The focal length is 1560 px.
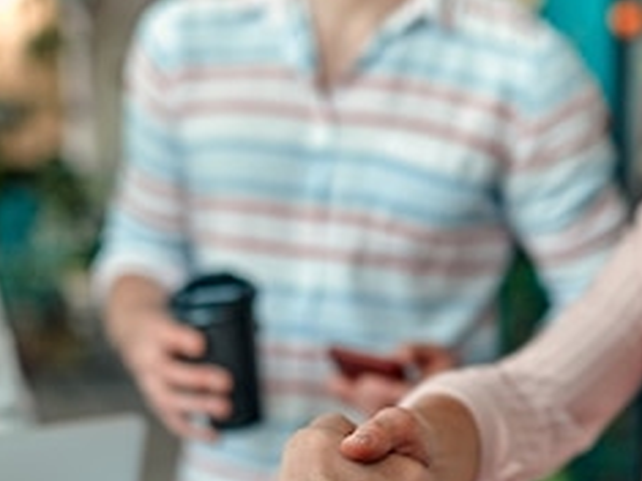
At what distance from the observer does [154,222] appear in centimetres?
276

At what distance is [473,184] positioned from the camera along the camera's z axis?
2511 mm

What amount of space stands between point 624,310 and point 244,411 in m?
0.50

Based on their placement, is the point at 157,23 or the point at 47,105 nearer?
the point at 157,23

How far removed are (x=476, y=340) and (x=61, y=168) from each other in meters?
4.31

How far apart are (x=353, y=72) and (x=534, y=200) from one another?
367 mm

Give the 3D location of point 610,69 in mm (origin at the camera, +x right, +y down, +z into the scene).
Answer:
(824, -484, 4472)

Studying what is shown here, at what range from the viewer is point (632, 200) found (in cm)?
454

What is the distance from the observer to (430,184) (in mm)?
2509

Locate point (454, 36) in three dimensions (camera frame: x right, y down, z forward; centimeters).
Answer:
(22, -33, 256)

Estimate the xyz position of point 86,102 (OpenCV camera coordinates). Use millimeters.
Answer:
(-1124, -656, 7600)

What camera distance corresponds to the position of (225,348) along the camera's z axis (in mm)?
2004

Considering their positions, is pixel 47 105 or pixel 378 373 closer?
pixel 378 373

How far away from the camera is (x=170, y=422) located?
230 centimetres

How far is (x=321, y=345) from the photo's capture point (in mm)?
2556

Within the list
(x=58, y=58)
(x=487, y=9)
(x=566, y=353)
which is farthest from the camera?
(x=58, y=58)

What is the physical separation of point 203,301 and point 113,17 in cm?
579

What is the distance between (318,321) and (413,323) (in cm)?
16

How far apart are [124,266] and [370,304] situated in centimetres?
47

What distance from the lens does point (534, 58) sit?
99.4 inches

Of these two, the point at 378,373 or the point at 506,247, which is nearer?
the point at 378,373

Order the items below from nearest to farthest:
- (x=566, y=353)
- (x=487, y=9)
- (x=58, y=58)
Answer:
(x=566, y=353)
(x=487, y=9)
(x=58, y=58)

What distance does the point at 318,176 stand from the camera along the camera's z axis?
2582 mm
